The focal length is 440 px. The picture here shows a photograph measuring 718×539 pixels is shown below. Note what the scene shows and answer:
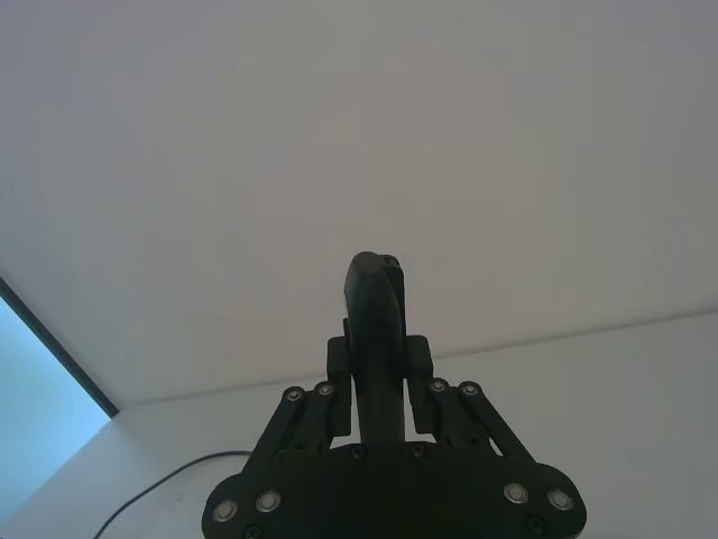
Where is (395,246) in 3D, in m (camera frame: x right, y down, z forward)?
(0.041, -0.027, 0.524)

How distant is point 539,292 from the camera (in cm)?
50.4

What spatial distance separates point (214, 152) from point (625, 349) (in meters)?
0.50

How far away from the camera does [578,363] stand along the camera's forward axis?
458 millimetres

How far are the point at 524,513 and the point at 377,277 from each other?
79 millimetres

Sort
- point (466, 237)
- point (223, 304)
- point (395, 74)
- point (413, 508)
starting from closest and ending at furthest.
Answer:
point (413, 508), point (395, 74), point (466, 237), point (223, 304)

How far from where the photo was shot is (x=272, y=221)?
55.0 cm

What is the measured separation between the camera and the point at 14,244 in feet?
2.26

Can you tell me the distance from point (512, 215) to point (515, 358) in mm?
166

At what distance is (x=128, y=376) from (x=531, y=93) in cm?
79.6

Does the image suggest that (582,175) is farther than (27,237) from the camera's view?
No

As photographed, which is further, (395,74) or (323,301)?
(323,301)

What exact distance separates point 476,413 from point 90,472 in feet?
2.29

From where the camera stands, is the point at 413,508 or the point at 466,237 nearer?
the point at 413,508

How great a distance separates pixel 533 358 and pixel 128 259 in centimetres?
56.8

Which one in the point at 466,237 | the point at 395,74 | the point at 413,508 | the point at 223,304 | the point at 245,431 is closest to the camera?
the point at 413,508

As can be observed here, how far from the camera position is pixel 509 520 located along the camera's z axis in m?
0.09

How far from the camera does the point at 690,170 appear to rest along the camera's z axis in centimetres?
39.5

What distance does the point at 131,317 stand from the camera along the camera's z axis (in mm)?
711

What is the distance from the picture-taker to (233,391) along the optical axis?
692mm

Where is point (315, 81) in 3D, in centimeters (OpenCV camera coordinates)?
(-4.6, -19.0, 44.5)

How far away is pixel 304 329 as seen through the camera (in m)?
0.63

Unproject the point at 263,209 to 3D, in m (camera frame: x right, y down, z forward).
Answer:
(-0.121, -0.074, 0.543)
